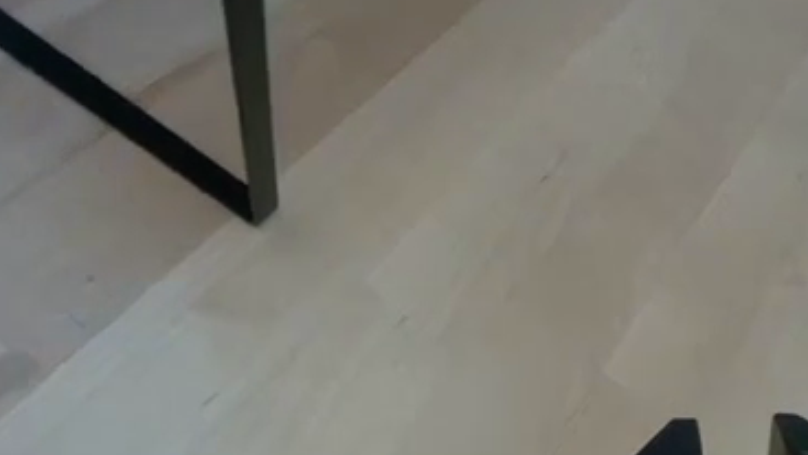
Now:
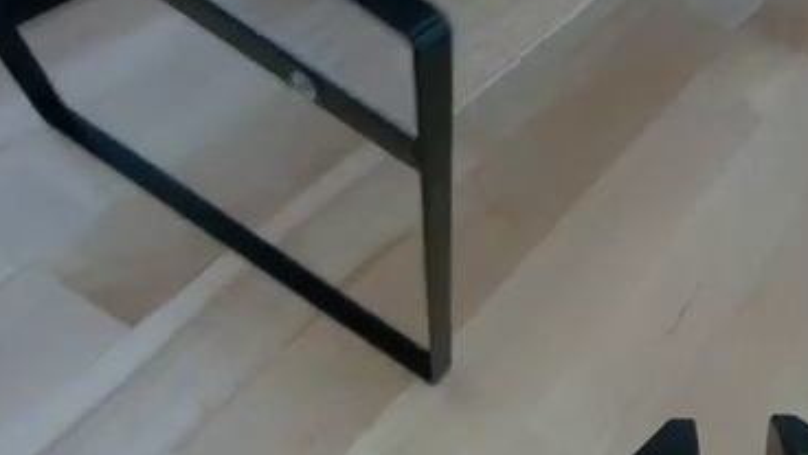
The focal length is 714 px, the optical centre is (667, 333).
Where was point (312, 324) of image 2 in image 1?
[97, 141]
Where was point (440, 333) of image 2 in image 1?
[259, 166]
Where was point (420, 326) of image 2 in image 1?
[235, 156]
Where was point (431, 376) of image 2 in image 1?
[252, 216]
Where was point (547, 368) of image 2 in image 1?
[392, 219]
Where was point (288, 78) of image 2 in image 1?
out of view
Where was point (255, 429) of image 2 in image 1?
[19, 259]
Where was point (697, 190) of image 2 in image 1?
[573, 42]
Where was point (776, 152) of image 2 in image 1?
[662, 13]
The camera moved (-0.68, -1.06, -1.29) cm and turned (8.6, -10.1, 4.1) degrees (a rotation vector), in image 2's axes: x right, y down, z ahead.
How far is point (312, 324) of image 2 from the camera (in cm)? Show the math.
In image 1: (97, 141)
Lens distortion: too large to triangulate
Depth by eye: about 29.2 cm
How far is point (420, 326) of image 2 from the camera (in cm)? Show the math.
In image 1: (235, 156)
Lens distortion: small
Corrected for the turn = (235, 156) rotated by (-8.6, 10.1, -4.1) degrees = (392, 300)
Shift in x = 392 - 420 = -28 px
Pixels from centre = 392 - 667 = -275 px
Depth = (focal length * move right - pixels from centre * move ahead) / shift = (714 * (-0.68) - (-275) * (-1.29)) / (-28) = (-485.52 - 354.75) / (-28) = -840.27 / (-28) = 30.0 cm
